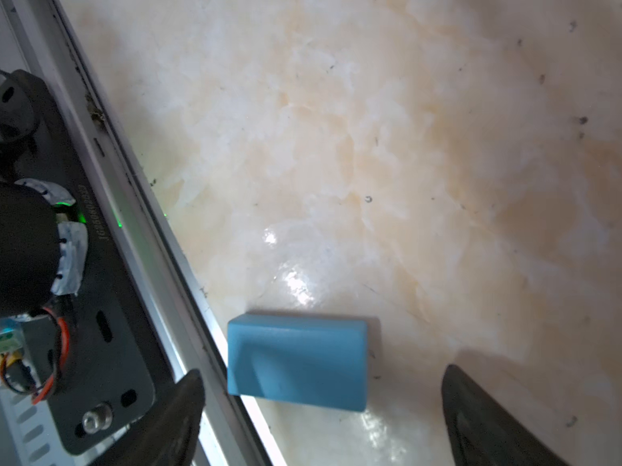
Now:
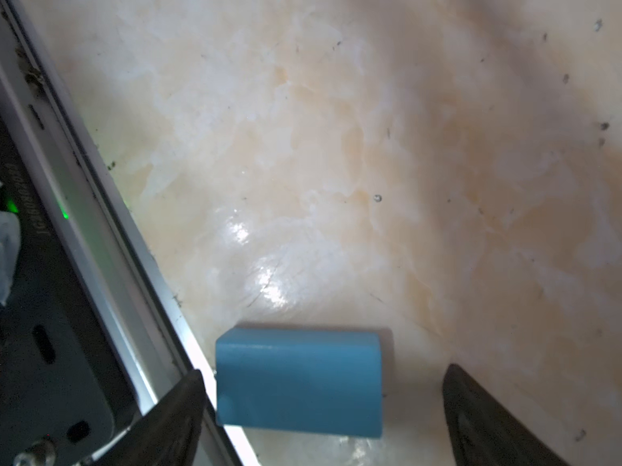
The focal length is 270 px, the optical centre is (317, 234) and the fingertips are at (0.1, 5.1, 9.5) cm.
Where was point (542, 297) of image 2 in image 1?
[527, 286]
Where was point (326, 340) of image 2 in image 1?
[322, 325]
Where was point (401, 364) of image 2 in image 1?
[391, 349]
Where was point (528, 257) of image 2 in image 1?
[510, 248]
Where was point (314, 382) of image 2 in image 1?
[309, 360]
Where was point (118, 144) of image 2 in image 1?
[158, 164]
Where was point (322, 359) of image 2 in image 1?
[316, 341]
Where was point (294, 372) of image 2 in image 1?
[293, 351]
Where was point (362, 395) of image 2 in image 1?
[349, 375]
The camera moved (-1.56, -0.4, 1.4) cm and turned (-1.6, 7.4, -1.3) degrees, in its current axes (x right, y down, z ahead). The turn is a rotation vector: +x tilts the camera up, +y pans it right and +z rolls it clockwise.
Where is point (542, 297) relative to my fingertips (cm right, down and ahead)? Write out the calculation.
In image 1: (527, 286)
Lens distortion: small
With the camera's turn undone = (527, 286) rotated by (1.6, -7.4, 1.3) degrees = (474, 278)
Parallax in x = 474 - 542 = -68 px
Pixels from centre = 474 - 317 = 157 px
Depth = (focal length * move right - pixels from centre * move ahead) / parallax = (270 * (-1.56) - 157 * 1.4) / (-68) = (-421.2 - 219.8) / (-68) = -641 / (-68) = 9.4 cm
Right of the camera = (x - centre x) * depth / focal length = (542 - 317) * 9.4 / 270 = 7.8 cm
Down from the camera = (y - centre y) * depth / focal length = (297 - 234) * 9.4 / 270 = 2.2 cm
From the fingertips = (right, down, depth) - fingertips = (7.8, 2.2, 9.4) - (0.1, 5.1, 9.5) = (7.7, -2.9, -0.1) cm
Between the fingers? no
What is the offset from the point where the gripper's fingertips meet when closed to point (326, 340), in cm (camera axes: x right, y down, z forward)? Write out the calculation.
In image 1: (322, 325)
Lens distortion: small
With the camera's turn undone = (322, 325) rotated by (1.6, -7.4, 1.3) degrees = (285, 317)
Parallax in x = 285 - 326 = -41 px
Pixels from centre = 285 - 317 = -32 px
Depth = (focal length * move right - pixels from centre * move ahead) / parallax = (270 * (-1.56) - (-32) * 1.4) / (-41) = (-421.2 - (-44.8)) / (-41) = -376.4 / (-41) = 9.2 cm
Right of the camera ≈ 0.3 cm
Down from the camera ≈ 3.4 cm
From the fingertips = (right, down, depth) - fingertips = (0.3, 3.4, 9.2) - (0.1, 5.1, 9.5) = (0.2, -1.7, -0.3) cm
Between the fingers? maybe
